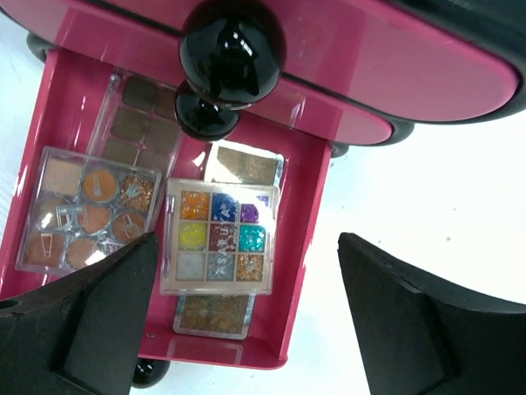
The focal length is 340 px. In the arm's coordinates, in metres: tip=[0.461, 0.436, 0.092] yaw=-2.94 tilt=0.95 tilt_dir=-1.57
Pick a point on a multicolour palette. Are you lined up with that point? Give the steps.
Multicolour palette: pixel (221, 236)
Spot straight below the gripper: (219, 234)
Gap right in the picture ~ 0.002 m
Gap up in the picture ~ -0.001 m
Picture right, in the arm's axes = (cos(yaw), sin(yaw)) = (cos(-2.94), sin(-2.94)) = (-0.980, -0.200)
Picture up, in the arm's axes = (-sin(yaw), cos(yaw)) = (0.200, -0.980)
Move = gap right * picture right + gap up * picture up = 0.002 * (-0.980, -0.200) + (-0.001) * (0.200, -0.980) = (-0.002, 0.001) m
Target = tip + move = (0.461, 0.436) + (-0.002, 0.001) = (0.459, 0.437) m
Length of the move = sqrt((-0.002)**2 + 0.001**2) = 0.002 m
Lined up (within 0.02 m)? 0.002 < 0.02, so yes
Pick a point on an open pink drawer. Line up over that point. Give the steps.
Open pink drawer: pixel (293, 229)
Spot straight below the gripper: (219, 234)
Gap right in the picture ~ 0.054 m
Gap up in the picture ~ 0.001 m
Picture right, in the arm's axes = (cos(yaw), sin(yaw)) = (cos(-2.94), sin(-2.94)) = (-0.980, -0.200)
Picture up, in the arm's axes = (-sin(yaw), cos(yaw)) = (0.200, -0.980)
Move = gap right * picture right + gap up * picture up = 0.054 * (-0.980, -0.200) + 0.001 * (0.200, -0.980) = (-0.053, -0.012) m
Target = tip + move = (0.461, 0.436) + (-0.053, -0.012) = (0.408, 0.424) m
Length of the move = sqrt((-0.053)**2 + (-0.012)**2) = 0.054 m
Lined up already (within 0.02 m)? 0.054 >= 0.02, so no
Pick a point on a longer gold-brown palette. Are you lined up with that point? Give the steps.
Longer gold-brown palette: pixel (215, 313)
Spot straight below the gripper: (219, 234)
Gap right in the picture ~ 0.000 m
Gap up in the picture ~ -0.053 m
Picture right, in the arm's axes = (cos(yaw), sin(yaw)) = (cos(-2.94), sin(-2.94)) = (-0.980, -0.200)
Picture up, in the arm's axes = (-sin(yaw), cos(yaw)) = (0.200, -0.980)
Move = gap right * picture right + gap up * picture up = 0.000 * (-0.980, -0.200) + (-0.053) * (0.200, -0.980) = (-0.011, 0.052) m
Target = tip + move = (0.461, 0.436) + (-0.011, 0.052) = (0.450, 0.488) m
Length of the move = sqrt((-0.011)**2 + 0.052**2) = 0.053 m
Lined up (within 0.02 m)? 0.053 >= 0.02, so no
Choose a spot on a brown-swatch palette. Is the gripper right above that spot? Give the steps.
Brown-swatch palette: pixel (138, 116)
Spot straight below the gripper: (219, 234)
Gap right in the picture ~ -0.050 m
Gap up in the picture ~ 0.076 m
Picture right, in the arm's axes = (cos(yaw), sin(yaw)) = (cos(-2.94), sin(-2.94)) = (-0.980, -0.200)
Picture up, in the arm's axes = (-sin(yaw), cos(yaw)) = (0.200, -0.980)
Move = gap right * picture right + gap up * picture up = -0.050 * (-0.980, -0.200) + 0.076 * (0.200, -0.980) = (0.064, -0.064) m
Target = tip + move = (0.461, 0.436) + (0.064, -0.064) = (0.525, 0.372) m
Length of the move = sqrt(0.064**2 + (-0.064)**2) = 0.091 m
Lined up (within 0.02 m)? 0.091 >= 0.02, so no
